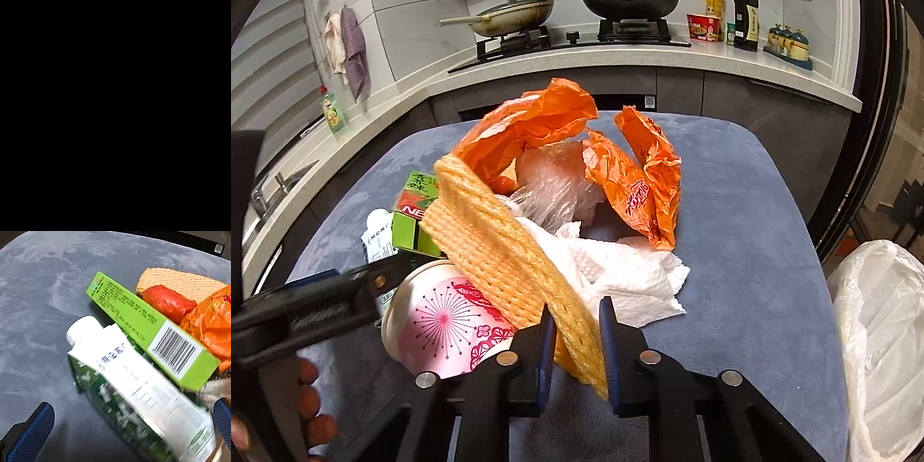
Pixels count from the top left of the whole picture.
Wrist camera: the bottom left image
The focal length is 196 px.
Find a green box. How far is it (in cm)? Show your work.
Pixel: (150, 332)
Opposite edges: (136, 344), (163, 315)
Size in the image = sqrt((163 - 136)^2 + (344 - 315)^2) = 40 px
Physical size ≈ 2.8 cm
Distance = focal length * physical size / size in the image = 196 * 2.8 / 40 = 13.7 cm
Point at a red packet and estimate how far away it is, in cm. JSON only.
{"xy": [168, 300], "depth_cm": 17.9}
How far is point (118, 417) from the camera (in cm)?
11.7
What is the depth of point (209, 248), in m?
0.59
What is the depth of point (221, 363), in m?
0.11
